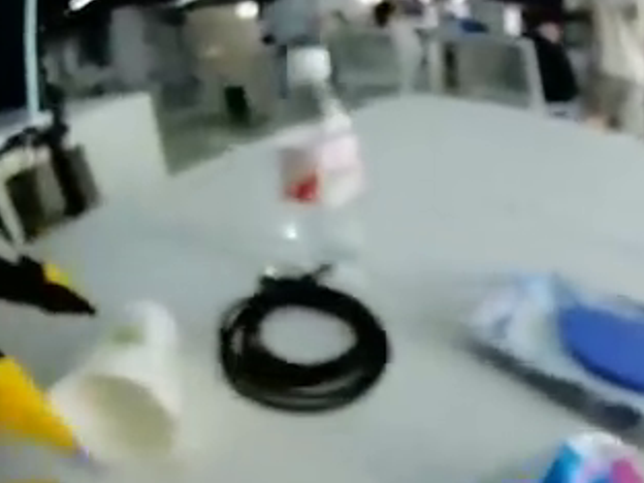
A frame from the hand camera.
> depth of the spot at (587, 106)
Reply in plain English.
Looking through the camera, the spot at (587, 106) is about 2179 mm away.
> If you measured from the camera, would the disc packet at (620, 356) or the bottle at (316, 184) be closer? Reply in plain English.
In this photo, of the disc packet at (620, 356) and the bottle at (316, 184), the one closer to the camera is the disc packet.
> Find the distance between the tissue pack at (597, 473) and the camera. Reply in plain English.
The image puts the tissue pack at (597, 473) at a depth of 154 mm.
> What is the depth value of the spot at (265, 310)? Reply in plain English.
From the lens, the spot at (265, 310) is about 302 mm away.
